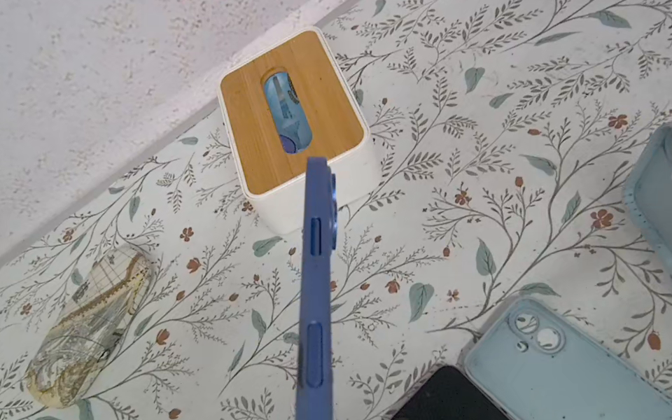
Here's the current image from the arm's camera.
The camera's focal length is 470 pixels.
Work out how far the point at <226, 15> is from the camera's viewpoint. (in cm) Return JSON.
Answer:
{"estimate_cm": 59.1}
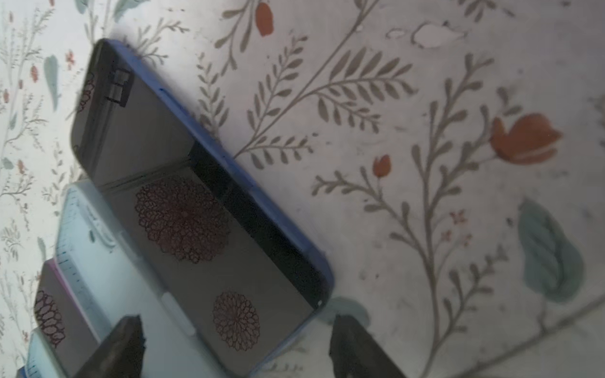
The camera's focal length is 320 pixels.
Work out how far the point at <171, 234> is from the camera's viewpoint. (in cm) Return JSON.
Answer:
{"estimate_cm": 14.2}
